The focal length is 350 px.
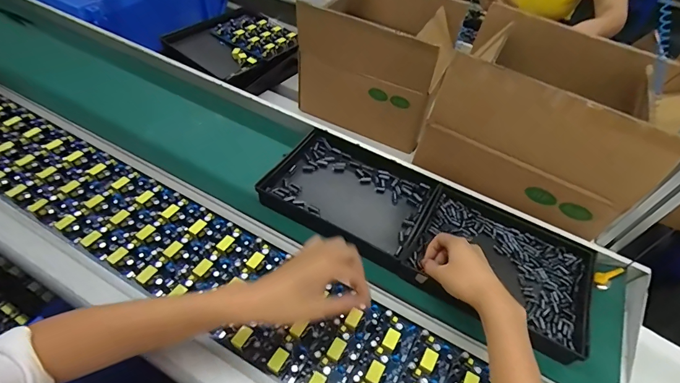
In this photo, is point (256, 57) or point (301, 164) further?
point (256, 57)

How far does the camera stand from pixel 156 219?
496 millimetres

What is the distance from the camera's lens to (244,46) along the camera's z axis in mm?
889

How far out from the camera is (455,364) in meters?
0.401

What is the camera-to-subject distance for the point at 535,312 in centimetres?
43.5

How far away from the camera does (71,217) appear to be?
484 mm

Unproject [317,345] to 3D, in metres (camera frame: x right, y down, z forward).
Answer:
(-0.025, 0.177, 0.407)

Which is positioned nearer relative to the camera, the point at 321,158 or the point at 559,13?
the point at 321,158

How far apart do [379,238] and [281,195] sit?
0.517 feet

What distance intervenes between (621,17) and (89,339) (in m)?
1.354

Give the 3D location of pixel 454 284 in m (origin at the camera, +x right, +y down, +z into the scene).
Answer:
(0.126, 0.102, 0.383)

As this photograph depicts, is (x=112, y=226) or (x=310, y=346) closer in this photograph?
(x=310, y=346)

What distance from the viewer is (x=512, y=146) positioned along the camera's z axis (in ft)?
1.565

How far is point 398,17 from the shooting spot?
93.8 cm

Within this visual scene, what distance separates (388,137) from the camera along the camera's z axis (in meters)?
0.918

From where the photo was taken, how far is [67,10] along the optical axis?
2.591 ft

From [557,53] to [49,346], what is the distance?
2.542ft

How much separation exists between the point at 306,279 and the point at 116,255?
0.271 meters

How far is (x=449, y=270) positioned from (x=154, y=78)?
0.659 m

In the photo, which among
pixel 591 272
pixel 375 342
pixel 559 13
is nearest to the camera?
pixel 375 342

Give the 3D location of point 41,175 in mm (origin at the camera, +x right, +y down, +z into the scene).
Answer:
(-432, -23, 530)

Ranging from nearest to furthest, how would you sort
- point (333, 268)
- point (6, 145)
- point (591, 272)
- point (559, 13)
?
point (333, 268)
point (591, 272)
point (6, 145)
point (559, 13)

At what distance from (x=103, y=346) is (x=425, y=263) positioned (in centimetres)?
34.2
